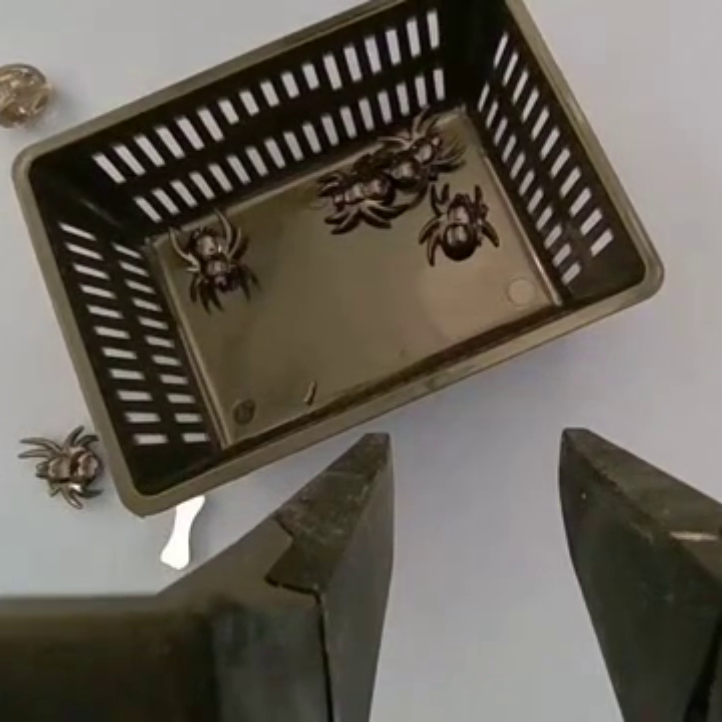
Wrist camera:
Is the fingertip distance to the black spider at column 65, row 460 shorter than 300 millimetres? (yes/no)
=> Yes
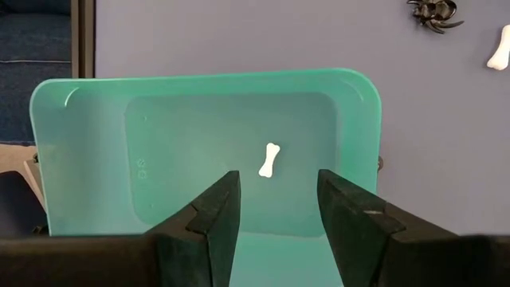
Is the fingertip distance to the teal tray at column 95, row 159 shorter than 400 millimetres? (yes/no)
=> Yes
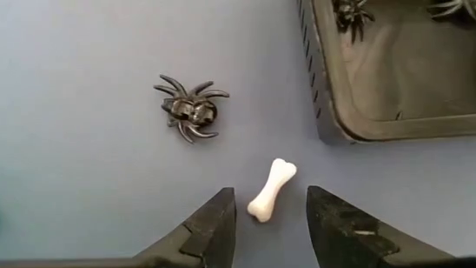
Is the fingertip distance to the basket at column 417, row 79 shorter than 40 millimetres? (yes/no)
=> No
